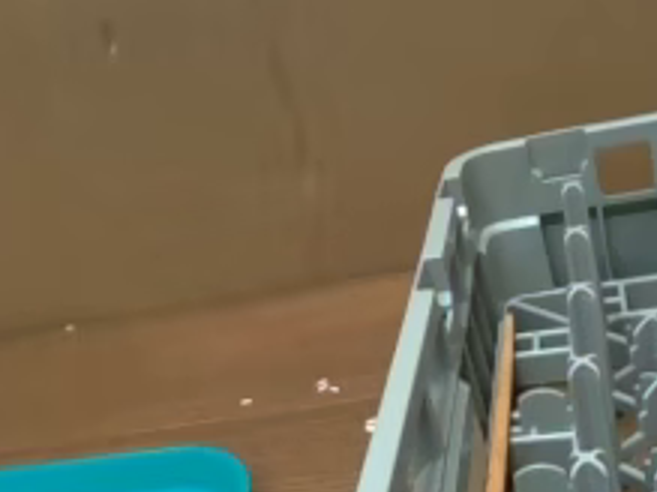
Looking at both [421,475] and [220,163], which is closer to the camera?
[421,475]

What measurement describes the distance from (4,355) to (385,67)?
0.341 metres

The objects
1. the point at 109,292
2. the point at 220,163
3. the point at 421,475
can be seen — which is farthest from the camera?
the point at 109,292

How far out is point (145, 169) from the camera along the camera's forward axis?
0.654 m

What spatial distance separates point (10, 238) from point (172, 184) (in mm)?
135

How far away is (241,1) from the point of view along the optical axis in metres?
0.596

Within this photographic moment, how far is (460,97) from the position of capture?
0.595 meters

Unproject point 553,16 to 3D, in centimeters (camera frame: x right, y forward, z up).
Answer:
(12.9, 56.7, 13.1)

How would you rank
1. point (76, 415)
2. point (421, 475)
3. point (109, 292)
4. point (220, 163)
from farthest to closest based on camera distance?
point (109, 292), point (220, 163), point (76, 415), point (421, 475)

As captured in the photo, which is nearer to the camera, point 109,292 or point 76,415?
point 76,415

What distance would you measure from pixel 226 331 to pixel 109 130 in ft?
0.502

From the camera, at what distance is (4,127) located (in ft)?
2.172

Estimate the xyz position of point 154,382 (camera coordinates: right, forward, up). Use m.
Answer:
(-0.106, 0.590, -0.084)

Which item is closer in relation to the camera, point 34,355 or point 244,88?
point 244,88

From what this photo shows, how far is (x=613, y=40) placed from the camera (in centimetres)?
56.6

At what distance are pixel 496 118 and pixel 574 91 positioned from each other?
48 mm

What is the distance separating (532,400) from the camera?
410 millimetres

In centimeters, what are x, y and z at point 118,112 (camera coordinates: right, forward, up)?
(-13.6, 64.1, 8.6)

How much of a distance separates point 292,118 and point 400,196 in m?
0.084

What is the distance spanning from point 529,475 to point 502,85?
11.56 inches

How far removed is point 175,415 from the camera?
545mm

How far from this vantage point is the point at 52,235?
2.263 ft

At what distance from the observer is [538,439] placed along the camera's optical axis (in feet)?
1.324
